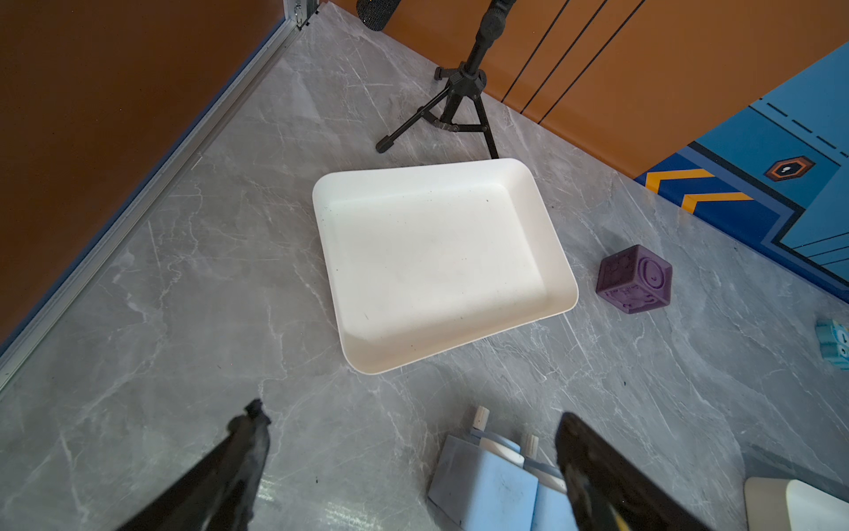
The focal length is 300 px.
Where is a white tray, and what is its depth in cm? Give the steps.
Pixel: (446, 262)
Opposite edges: (329, 281), (545, 209)
Size in pixels = sqrt((545 - 329)**2 + (281 - 209)**2) = 228 px
Real size ~ 27.2 cm
Distance = focal length * real size / size in pixels = 300 * 27.2 / 228 = 35.8 cm
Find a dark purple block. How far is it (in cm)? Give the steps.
Pixel: (635, 275)
Opposite edges: (632, 313), (636, 245)
Size in pixels = sqrt((636 - 632)**2 + (313 - 245)**2) = 68 px
Real size ~ 8.5 cm
Distance = focal length * real size / size in pixels = 300 * 8.5 / 68 = 37.5 cm
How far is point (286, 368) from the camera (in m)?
0.271
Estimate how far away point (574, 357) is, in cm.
36.1
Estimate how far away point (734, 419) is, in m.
0.401
